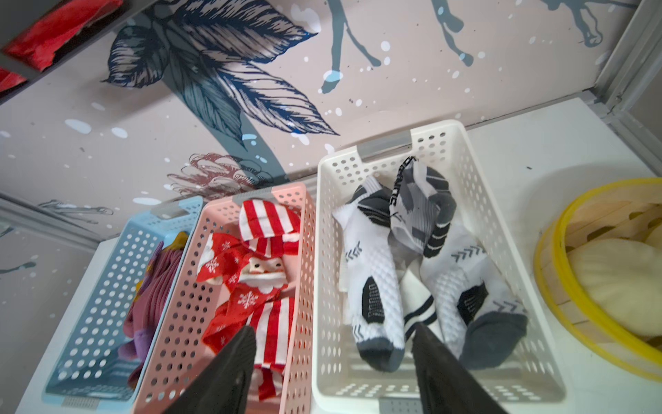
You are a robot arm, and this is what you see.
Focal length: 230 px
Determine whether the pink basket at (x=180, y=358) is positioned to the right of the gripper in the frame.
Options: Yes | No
No
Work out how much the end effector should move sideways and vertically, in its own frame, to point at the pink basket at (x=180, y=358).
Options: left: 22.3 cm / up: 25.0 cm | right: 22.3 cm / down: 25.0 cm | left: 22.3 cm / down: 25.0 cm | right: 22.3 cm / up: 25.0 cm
left: 22.3 cm / down: 25.0 cm
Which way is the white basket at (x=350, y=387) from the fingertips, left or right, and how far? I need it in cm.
Right: 1.8 cm
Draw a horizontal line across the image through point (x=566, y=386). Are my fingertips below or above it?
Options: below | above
above
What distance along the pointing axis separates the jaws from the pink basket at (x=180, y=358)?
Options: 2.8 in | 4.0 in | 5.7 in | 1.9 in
5.7 in
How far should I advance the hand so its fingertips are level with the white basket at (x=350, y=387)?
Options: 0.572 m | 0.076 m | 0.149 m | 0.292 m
0.076 m
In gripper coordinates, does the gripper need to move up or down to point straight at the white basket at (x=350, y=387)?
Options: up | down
down
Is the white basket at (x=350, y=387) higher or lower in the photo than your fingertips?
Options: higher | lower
lower
